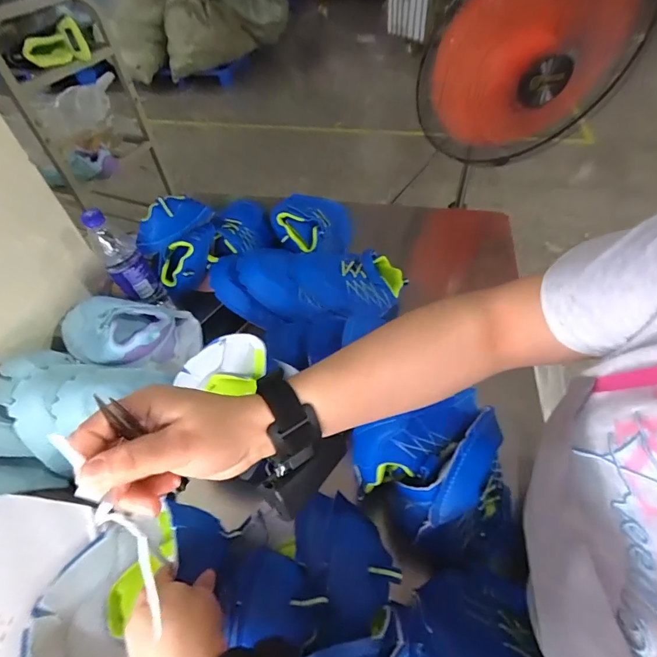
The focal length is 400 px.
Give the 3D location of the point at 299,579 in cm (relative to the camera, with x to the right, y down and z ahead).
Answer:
(-2.9, 25.3, 41.8)

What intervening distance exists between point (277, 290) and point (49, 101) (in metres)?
1.292

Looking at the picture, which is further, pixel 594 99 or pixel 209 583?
pixel 594 99

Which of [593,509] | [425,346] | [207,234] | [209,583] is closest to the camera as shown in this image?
[593,509]

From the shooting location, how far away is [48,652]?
38.8 centimetres

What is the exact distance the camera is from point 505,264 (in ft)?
3.501

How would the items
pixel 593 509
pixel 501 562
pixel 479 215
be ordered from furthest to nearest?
pixel 479 215 > pixel 501 562 > pixel 593 509

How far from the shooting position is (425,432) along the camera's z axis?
17.42 inches

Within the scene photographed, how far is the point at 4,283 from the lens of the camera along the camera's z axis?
1.921 ft

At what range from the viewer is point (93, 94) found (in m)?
1.216

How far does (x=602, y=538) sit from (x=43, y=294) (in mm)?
765

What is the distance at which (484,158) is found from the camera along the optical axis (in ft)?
3.377

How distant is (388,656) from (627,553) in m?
0.231

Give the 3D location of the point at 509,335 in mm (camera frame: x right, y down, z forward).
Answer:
(141, 4, 306)

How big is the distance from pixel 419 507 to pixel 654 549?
25.8 cm

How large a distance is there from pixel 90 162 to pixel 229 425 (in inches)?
41.31

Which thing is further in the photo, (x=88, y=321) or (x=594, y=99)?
(x=594, y=99)

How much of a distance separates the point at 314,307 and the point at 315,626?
0.437m

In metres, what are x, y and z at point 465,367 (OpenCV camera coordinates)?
(0.112, 0.031, 0.322)

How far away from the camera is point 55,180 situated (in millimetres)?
1009

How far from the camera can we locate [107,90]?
119.7 cm

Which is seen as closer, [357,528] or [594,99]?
[357,528]

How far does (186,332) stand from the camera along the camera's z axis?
0.733m
